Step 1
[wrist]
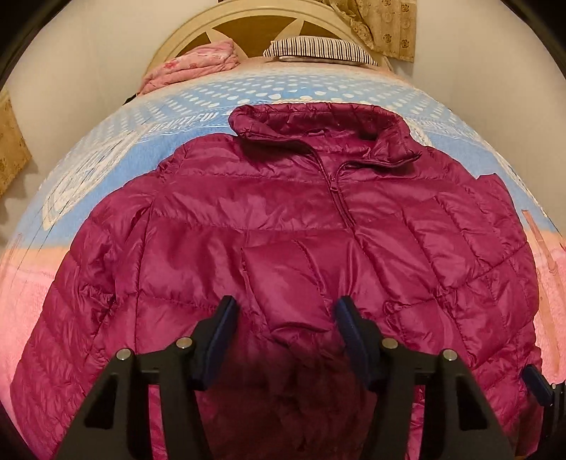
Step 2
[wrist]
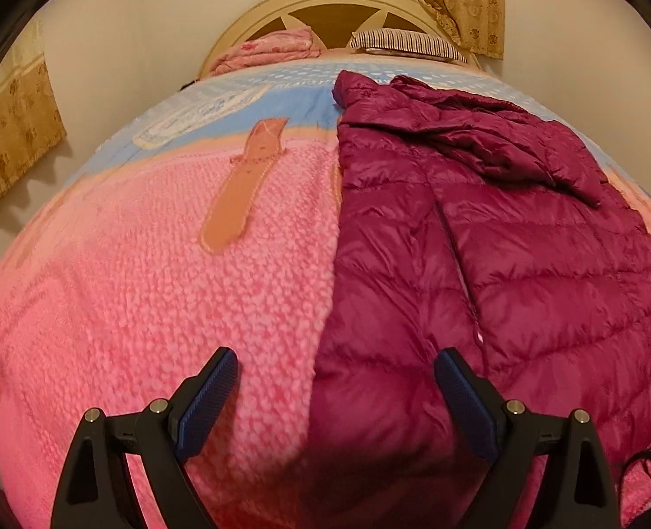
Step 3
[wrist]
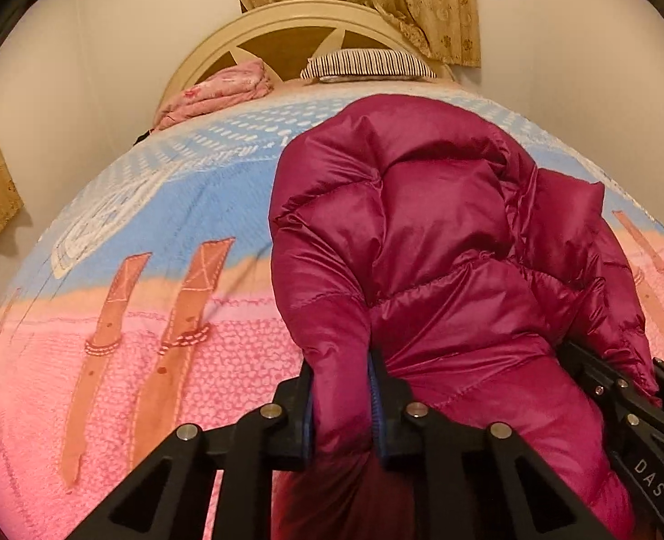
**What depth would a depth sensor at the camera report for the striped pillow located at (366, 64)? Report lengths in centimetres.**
around 104.1 cm

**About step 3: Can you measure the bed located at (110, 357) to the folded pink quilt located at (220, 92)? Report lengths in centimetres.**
around 123.9 cm

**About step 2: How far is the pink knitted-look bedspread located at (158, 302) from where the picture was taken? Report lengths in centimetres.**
around 14.3 cm

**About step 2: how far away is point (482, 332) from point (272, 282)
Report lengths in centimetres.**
around 11.7 cm

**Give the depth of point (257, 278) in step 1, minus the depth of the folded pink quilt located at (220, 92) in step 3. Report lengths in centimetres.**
-87.1 cm

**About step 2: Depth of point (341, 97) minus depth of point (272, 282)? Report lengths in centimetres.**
around 15.3 cm

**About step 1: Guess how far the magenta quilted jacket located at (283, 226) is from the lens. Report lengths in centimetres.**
around 17.1 cm

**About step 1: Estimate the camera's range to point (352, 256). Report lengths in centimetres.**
around 13.8 cm

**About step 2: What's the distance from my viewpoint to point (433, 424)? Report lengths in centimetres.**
around 8.3 cm

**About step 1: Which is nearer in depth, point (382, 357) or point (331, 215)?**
point (382, 357)

